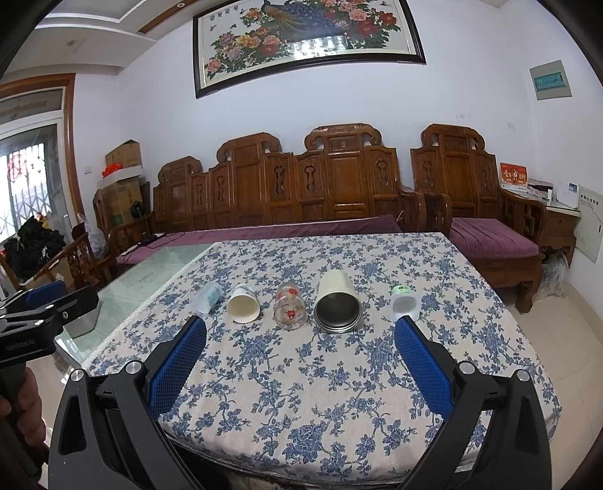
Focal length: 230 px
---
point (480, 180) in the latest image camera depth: 120 cm
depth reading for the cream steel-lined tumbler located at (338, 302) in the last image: 45 cm
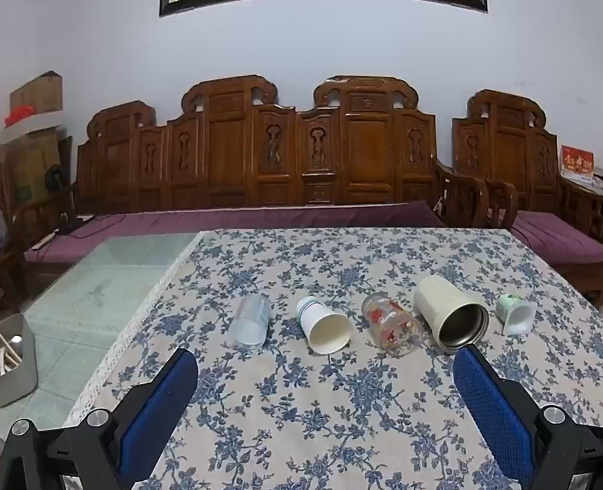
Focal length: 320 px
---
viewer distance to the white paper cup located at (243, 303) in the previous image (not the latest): 48 cm
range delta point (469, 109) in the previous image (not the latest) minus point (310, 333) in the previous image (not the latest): 67 cm
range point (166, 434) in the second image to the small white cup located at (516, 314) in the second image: 56 cm
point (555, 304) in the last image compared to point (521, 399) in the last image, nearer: point (521, 399) in the last image
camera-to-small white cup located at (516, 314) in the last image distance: 45 cm
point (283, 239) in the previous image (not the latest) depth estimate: 95 cm
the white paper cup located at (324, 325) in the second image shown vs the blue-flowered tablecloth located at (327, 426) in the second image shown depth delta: 11 cm
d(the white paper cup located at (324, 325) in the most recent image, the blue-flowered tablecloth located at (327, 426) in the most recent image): 15 cm
